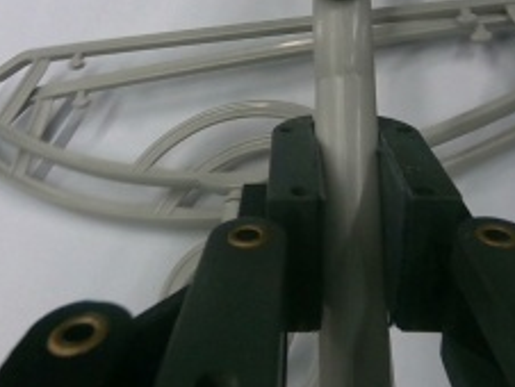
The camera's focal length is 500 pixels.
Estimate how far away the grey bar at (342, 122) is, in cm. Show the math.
Physical size: about 1.3 cm
Opposite edges: (314, 124), (376, 121)
Apparent size = sqrt((376 - 314)^2 + (124 - 121)^2) = 62 px
Distance from the camera = focal length * physical size / apparent size = 500 * 1.3 / 62 = 10.5 cm
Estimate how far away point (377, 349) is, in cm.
8.4
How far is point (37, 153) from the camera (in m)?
0.277
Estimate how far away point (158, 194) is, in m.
0.272
